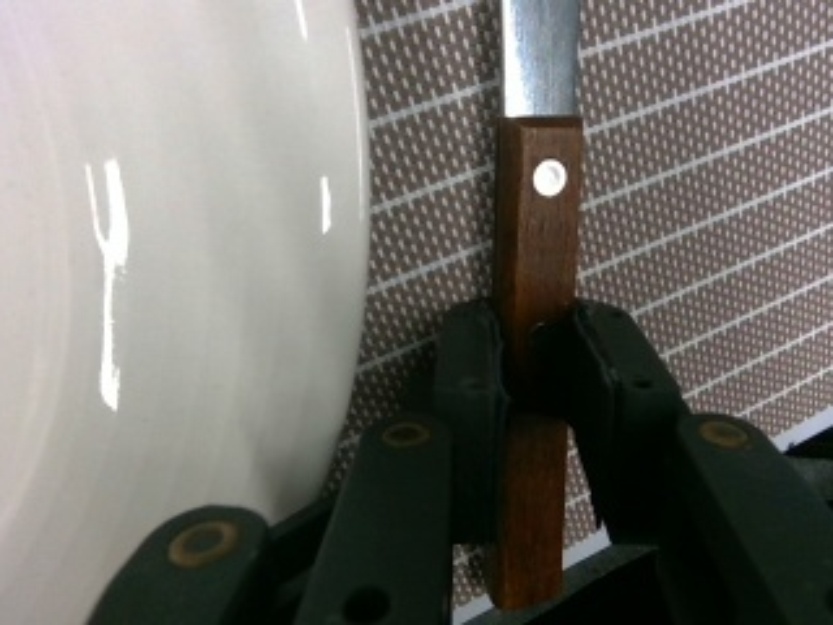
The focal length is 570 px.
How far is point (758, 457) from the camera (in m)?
0.064
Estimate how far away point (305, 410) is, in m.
0.062
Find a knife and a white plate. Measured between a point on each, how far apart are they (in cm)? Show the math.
Knife: pixel (540, 126), depth: about 7.8 cm
White plate: pixel (152, 157), depth: about 5.5 cm
Gap across the image: about 4.1 cm
Depth gap = 7.8 - 5.5 = 2.3 cm
Distance = sqrt(gap across the image^2 + depth gap^2) = sqrt(4.1^2 + 2.3^2) = 4.7 cm
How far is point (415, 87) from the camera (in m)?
0.089
